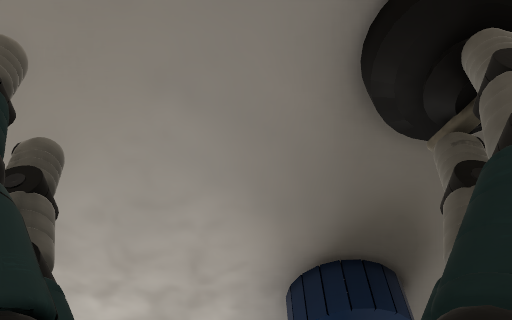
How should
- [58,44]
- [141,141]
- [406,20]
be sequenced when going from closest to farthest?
[406,20], [58,44], [141,141]

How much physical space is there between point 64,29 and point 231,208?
0.400 feet

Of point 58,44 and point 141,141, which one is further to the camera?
point 141,141

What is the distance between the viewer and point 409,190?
22.4 cm

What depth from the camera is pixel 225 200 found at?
226 millimetres

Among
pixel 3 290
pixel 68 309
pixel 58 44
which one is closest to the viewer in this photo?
pixel 3 290

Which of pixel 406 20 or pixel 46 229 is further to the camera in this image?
pixel 406 20

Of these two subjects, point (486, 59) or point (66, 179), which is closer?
point (486, 59)

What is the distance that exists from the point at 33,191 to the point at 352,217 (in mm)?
171

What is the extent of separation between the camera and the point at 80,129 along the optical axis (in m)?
0.195

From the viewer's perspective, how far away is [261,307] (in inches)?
11.45

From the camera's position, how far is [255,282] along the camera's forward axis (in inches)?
10.73

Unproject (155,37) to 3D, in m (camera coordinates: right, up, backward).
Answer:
(-0.042, 0.051, -0.168)

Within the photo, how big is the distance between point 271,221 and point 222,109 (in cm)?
8.0

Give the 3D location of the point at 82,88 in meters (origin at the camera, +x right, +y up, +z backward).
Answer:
(-0.078, 0.032, -0.182)

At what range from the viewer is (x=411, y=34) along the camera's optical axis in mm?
147

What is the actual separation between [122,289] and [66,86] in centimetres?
15.3

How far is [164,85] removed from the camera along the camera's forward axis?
0.182 metres

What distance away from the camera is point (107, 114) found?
7.50 inches

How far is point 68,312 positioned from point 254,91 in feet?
0.397

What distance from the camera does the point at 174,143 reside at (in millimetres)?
201

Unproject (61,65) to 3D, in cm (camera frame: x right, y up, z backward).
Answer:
(-8.4, 4.1, -17.5)

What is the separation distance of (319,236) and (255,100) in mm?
102
